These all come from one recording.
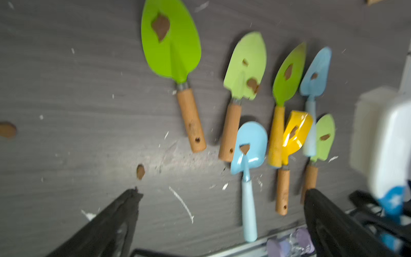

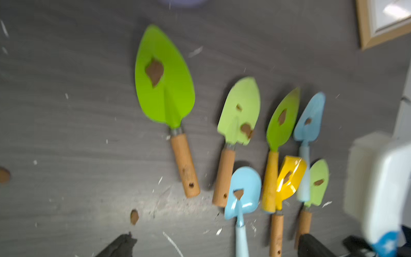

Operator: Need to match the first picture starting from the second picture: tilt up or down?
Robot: down
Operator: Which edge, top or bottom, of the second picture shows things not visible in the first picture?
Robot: top
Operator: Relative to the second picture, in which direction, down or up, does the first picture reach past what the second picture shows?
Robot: down
